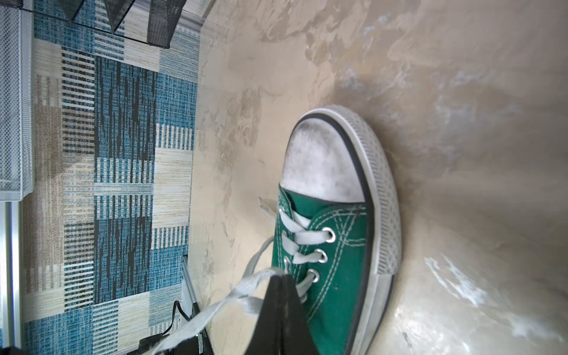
For alignment with the shoe at <338, 221>, is a left correction of the hand required? Answer yes or no.
Answer:
No
how much further forward from the fingertips to the shoe at <338, 221>
(in centimetres) Digits only.
Answer:
3
gripper cam: up or down to line up with the shoe at <338, 221>?
Answer:
up
